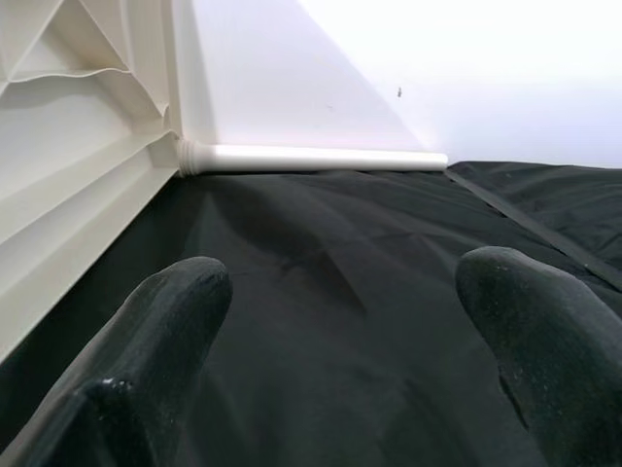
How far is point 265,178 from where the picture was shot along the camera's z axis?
0.496 metres

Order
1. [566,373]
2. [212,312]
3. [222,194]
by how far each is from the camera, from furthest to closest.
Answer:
[222,194], [212,312], [566,373]

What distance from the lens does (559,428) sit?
0.066 m

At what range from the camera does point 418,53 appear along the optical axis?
0.554 metres

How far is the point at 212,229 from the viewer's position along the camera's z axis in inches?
13.20

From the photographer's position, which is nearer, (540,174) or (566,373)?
(566,373)

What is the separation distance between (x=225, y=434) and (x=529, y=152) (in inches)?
24.94

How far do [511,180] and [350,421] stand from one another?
453 millimetres

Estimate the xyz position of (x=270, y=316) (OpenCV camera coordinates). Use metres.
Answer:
(-0.021, 0.049, 0.221)

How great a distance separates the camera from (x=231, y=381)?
175 millimetres

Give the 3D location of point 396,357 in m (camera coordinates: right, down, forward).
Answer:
(0.043, 0.063, 0.190)

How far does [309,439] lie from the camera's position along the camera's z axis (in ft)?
0.489

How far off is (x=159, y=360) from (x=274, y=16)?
546 mm

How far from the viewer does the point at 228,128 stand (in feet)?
1.862

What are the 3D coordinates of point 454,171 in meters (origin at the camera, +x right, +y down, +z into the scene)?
(0.213, -0.083, 0.565)

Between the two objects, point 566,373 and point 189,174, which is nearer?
point 566,373

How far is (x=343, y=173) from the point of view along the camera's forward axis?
530mm

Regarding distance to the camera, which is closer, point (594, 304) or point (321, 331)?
point (594, 304)

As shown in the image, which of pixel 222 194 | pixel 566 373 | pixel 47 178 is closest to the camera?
pixel 566 373

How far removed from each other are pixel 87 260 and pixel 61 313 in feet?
0.220

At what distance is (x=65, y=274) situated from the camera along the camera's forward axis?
26.3 centimetres

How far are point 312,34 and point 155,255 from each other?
392mm

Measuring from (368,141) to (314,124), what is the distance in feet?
0.289
